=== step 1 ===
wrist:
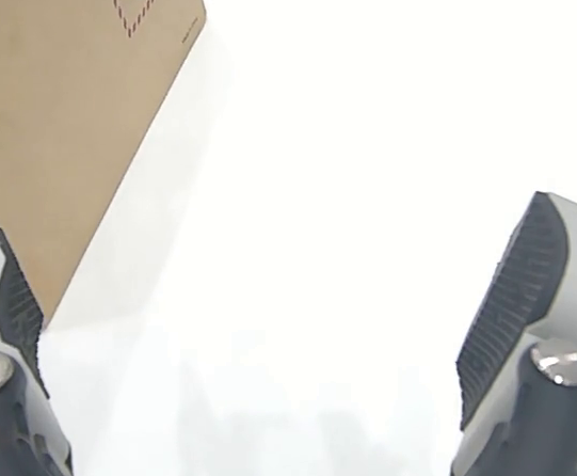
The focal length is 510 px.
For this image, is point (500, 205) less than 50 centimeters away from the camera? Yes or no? Yes.
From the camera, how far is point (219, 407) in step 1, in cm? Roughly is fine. 28
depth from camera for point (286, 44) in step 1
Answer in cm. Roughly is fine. 40
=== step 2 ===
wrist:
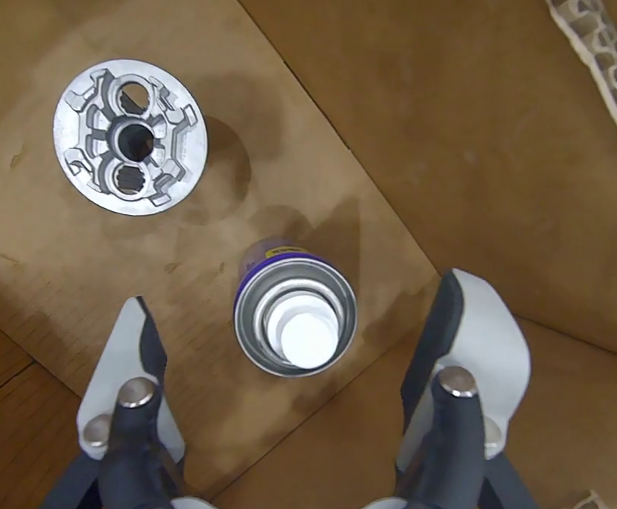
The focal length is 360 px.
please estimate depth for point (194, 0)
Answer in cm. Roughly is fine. 19
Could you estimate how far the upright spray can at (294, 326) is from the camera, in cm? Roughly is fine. 12
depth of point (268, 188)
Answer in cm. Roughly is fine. 21
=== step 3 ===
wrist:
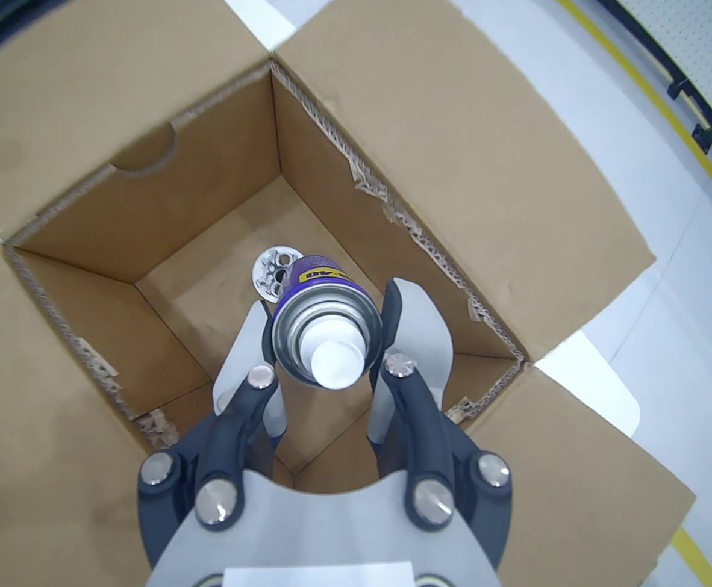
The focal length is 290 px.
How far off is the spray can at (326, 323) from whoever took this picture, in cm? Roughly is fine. 10
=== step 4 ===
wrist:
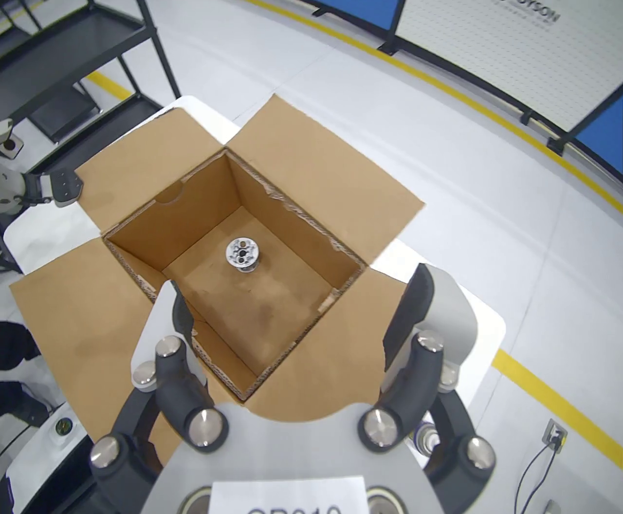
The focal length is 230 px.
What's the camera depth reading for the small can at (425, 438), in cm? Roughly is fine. 32
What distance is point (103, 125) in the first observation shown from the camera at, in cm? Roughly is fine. 32
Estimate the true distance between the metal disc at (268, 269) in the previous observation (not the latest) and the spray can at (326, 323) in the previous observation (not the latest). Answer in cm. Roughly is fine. 21
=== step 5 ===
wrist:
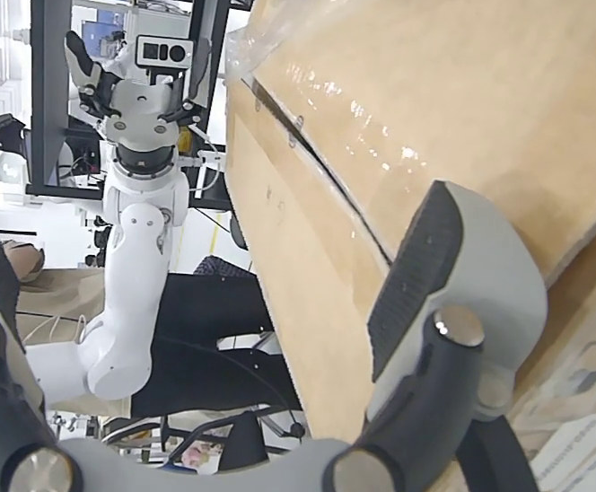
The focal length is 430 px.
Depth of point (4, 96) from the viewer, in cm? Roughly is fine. 481
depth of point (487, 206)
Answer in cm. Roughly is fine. 10
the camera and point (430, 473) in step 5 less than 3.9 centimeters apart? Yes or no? No.
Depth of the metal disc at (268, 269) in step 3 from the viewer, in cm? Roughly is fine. 29
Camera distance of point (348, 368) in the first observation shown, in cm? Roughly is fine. 28
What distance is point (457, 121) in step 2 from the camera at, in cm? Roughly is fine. 12
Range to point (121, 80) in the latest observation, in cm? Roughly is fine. 37
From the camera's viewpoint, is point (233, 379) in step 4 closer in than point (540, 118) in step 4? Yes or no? Yes.
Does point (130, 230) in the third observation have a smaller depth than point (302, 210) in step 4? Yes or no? Yes.
